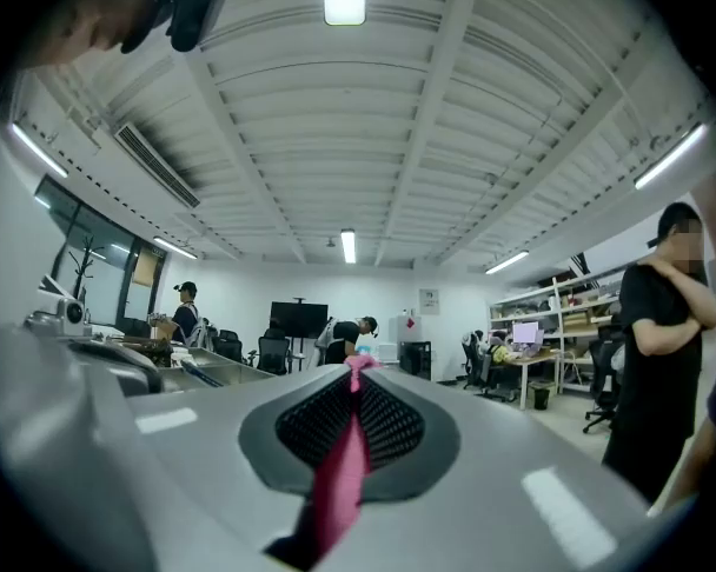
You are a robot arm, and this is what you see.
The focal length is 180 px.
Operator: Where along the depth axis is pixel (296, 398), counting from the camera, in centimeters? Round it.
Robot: About 7 centimeters
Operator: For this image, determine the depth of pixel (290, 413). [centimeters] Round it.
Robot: About 6 centimeters
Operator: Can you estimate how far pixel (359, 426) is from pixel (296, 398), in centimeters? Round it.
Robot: About 7 centimeters
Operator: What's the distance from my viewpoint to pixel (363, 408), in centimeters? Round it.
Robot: About 10 centimeters
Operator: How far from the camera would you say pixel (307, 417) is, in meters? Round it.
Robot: About 0.07 meters
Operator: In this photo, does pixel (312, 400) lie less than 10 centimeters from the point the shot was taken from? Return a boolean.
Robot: True
